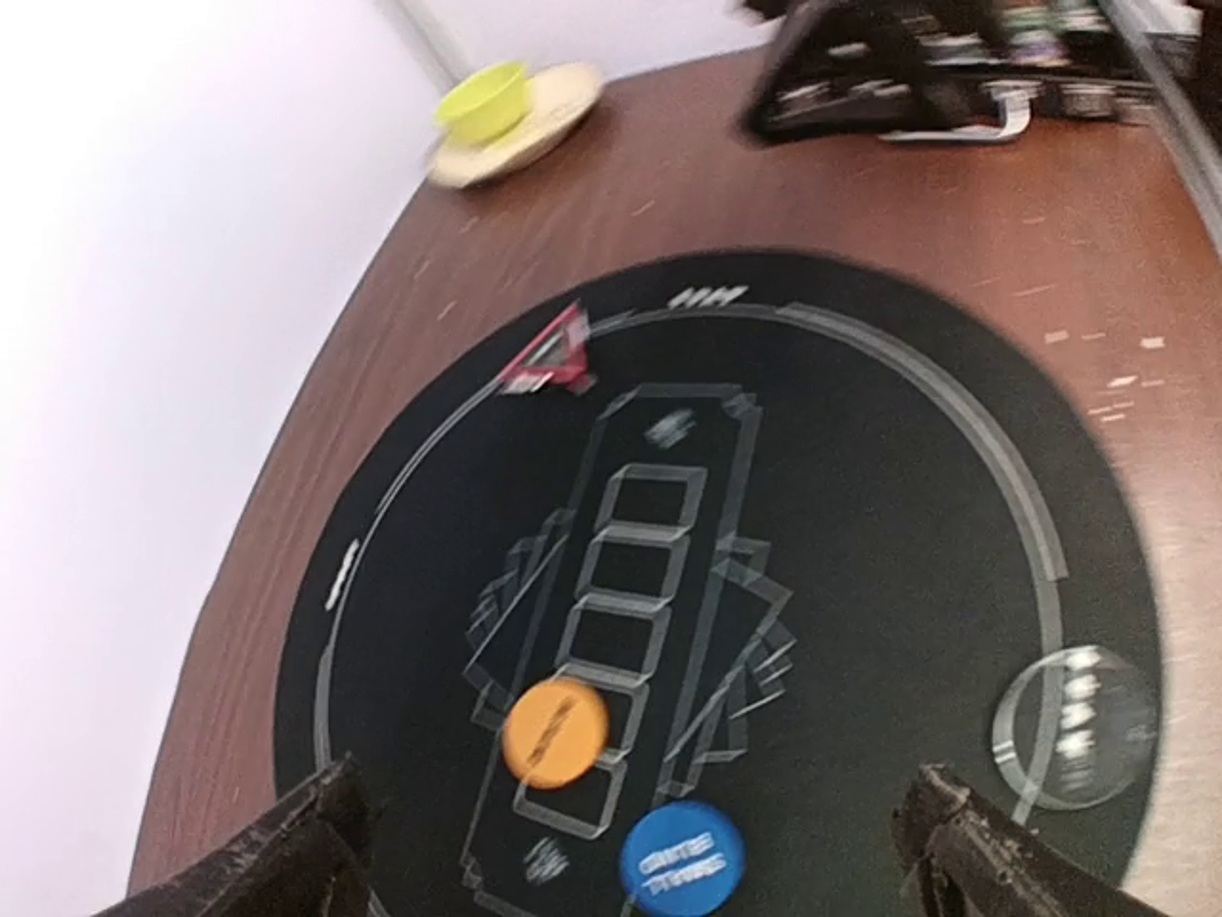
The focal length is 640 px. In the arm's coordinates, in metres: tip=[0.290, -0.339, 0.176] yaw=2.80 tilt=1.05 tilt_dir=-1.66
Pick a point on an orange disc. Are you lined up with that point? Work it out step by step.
Orange disc: at (558, 721)
Where the gripper would land if it went straight down: (806, 823)
Gap right in the picture ≈ -0.107 m
Gap up in the picture ≈ 0.051 m
Picture right, in the arm's axes = (cos(yaw), sin(yaw)) = (cos(2.80), sin(2.80)) = (-0.942, 0.335)
Picture up, in the arm's axes = (-sin(yaw), cos(yaw)) = (-0.335, -0.942)
Move = gap right × picture right + gap up × picture up = -0.107 × (-0.942, 0.335) + 0.051 × (-0.335, -0.942) = (0.084, -0.084) m
New position = tip + move = (0.290, -0.339) + (0.084, -0.084) = (0.374, -0.423) m
Distance to move = √(0.084² + (-0.084)²) = 0.119 m
Lined up (within 0.02 m)? 0.119 ≥ 0.02, so no
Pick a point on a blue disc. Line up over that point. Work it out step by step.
Blue disc: at (684, 854)
Where the gripper would land if it went straight down: (806, 823)
Gap right in the picture ≈ -0.049 m
Gap up in the picture ≈ -0.009 m
Picture right, in the arm's axes = (cos(yaw), sin(yaw)) = (cos(2.80), sin(2.80)) = (-0.942, 0.335)
Picture up, in the arm's axes = (-sin(yaw), cos(yaw)) = (-0.335, -0.942)
Move = gap right × picture right + gap up × picture up = -0.049 × (-0.942, 0.335) + (-0.009) × (-0.335, -0.942) = (0.049, -0.008) m
New position = tip + move = (0.290, -0.339) + (0.049, -0.008) = (0.339, -0.347) m
Distance to move = √(0.049² + (-0.008)²) = 0.050 m
Already lined up (within 0.02 m)? 0.050 ≥ 0.02, so no
